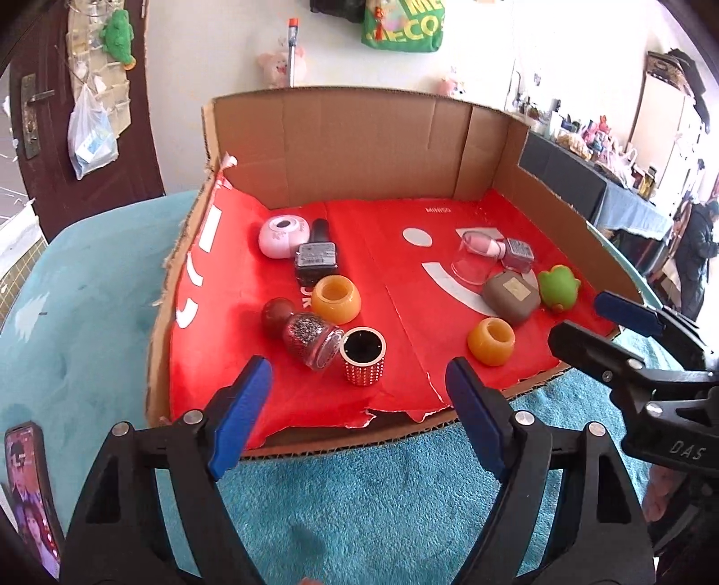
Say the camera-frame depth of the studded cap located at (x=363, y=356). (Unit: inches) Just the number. 6.2
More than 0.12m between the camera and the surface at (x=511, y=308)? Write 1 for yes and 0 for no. 1
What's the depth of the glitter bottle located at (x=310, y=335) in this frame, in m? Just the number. 0.159
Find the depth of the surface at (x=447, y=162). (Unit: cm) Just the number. 30.7
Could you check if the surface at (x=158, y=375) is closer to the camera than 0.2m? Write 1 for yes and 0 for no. 1
